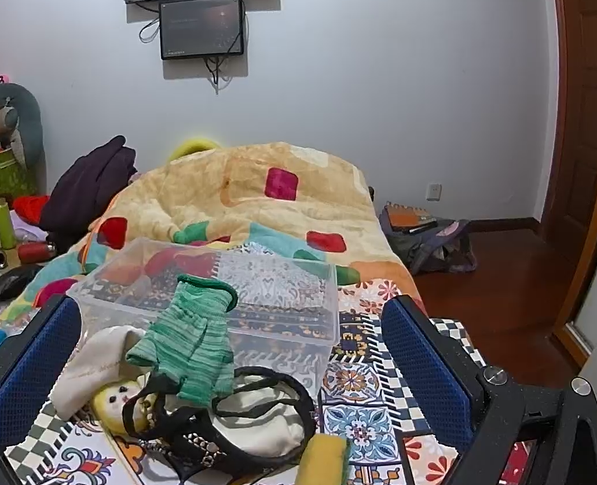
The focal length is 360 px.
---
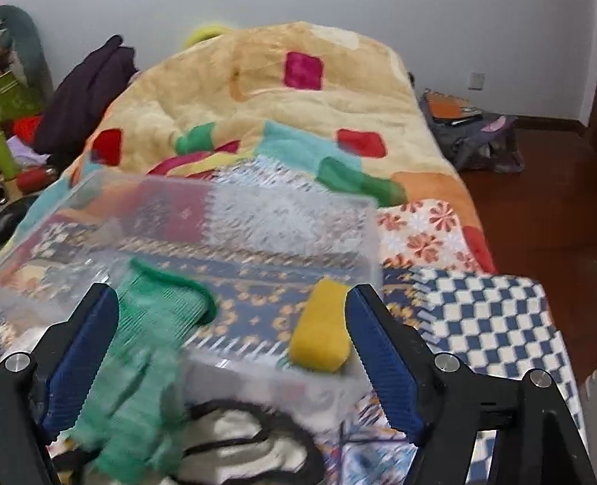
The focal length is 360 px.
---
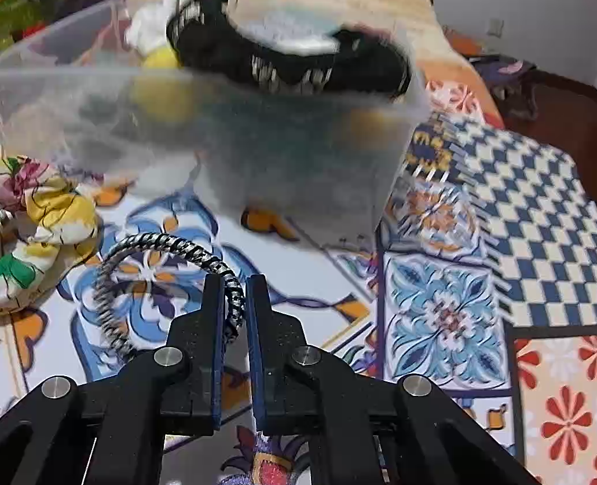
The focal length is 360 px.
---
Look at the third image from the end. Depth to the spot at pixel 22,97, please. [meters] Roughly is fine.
1.4 meters
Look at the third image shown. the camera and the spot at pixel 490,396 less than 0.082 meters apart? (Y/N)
N
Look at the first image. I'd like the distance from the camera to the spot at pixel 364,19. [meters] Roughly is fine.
1.5 meters
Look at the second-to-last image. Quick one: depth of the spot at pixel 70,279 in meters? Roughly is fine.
0.3 meters
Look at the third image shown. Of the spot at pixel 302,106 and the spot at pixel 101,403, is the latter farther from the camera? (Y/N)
N
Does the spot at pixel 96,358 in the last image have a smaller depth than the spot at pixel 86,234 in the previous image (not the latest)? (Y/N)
Y
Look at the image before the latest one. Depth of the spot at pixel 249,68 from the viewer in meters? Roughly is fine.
0.7 meters
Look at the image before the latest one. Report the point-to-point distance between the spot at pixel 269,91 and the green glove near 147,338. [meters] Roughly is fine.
0.7 meters
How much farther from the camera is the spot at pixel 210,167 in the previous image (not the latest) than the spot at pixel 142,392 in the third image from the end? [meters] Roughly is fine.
0.2 meters
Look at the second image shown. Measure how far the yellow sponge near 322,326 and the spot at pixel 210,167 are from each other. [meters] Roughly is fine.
0.3 meters
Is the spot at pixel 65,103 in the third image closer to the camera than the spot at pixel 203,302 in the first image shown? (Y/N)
Y
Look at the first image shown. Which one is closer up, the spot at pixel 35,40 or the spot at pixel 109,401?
the spot at pixel 109,401
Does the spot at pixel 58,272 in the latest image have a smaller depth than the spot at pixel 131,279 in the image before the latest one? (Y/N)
Y
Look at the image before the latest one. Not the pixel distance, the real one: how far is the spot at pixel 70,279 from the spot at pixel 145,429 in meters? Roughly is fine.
0.2 meters
